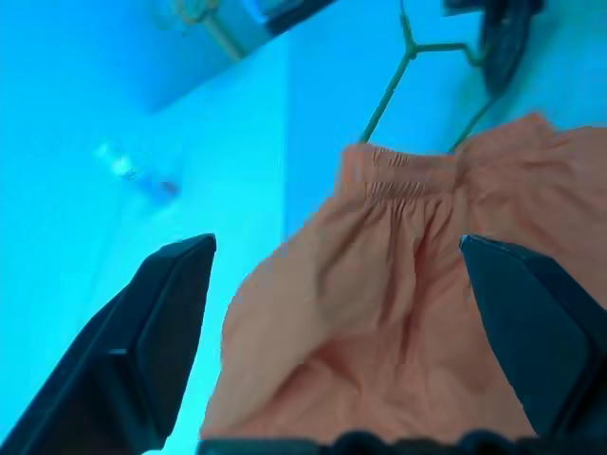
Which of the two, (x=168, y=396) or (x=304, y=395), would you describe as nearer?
(x=168, y=396)

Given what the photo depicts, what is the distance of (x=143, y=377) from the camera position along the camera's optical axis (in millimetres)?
63

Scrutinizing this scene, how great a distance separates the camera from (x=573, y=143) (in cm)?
26.8

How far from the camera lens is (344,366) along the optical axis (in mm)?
253

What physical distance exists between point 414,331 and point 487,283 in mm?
169

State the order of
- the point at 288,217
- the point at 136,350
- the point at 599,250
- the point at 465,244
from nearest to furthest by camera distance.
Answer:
the point at 136,350
the point at 465,244
the point at 599,250
the point at 288,217

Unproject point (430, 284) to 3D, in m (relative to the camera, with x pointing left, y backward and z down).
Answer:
(-0.089, -0.254, 0.039)

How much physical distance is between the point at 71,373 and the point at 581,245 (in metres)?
0.277

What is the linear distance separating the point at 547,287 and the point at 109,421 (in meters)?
0.083

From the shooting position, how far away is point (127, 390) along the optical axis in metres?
0.064

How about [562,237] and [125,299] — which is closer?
[125,299]

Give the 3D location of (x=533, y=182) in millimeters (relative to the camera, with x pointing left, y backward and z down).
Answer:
(-172, -271, -33)

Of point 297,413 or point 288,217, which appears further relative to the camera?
point 288,217

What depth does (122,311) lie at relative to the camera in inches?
2.62

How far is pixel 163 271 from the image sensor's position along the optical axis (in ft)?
0.246

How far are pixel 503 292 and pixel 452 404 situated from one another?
0.165 m

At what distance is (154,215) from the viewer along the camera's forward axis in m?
0.627

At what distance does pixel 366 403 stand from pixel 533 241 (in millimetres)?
157

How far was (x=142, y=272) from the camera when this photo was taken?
0.248ft

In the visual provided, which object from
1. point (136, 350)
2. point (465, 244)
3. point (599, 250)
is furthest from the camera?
point (599, 250)

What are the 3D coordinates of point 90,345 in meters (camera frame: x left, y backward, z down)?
(0.035, -0.062, 0.020)

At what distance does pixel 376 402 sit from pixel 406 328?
5.2cm

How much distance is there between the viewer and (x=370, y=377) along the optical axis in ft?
0.827
